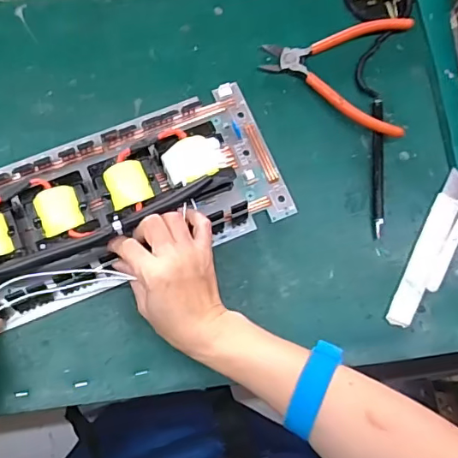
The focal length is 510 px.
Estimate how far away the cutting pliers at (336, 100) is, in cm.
48.8
